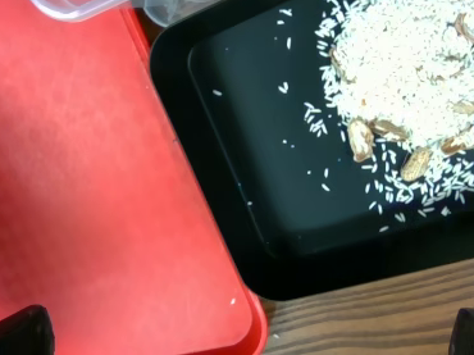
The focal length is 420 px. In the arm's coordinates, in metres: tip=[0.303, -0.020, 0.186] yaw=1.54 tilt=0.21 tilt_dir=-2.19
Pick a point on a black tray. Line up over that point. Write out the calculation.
Black tray: pixel (308, 245)
Going straight down, the gripper lands at: (304, 140)
Gap right in the picture ~ 0.006 m
Gap up in the picture ~ -0.078 m
Picture right, in the arm's axes = (cos(yaw), sin(yaw)) = (cos(1.54), sin(1.54)) = (0.031, 1.000)
Picture up, in the arm's axes = (-sin(yaw), cos(yaw)) = (-1.000, 0.031)
Move = gap right * picture right + gap up * picture up = 0.006 * (0.031, 1.000) + (-0.078) * (-1.000, 0.031) = (0.078, 0.004) m
Target = tip + move = (0.303, -0.020) + (0.078, 0.004) = (0.381, -0.016) m
Distance to move = sqrt(0.078**2 + 0.004**2) = 0.078 m
Lined up before the move (within 0.02 m)? 0.078 >= 0.02, so no
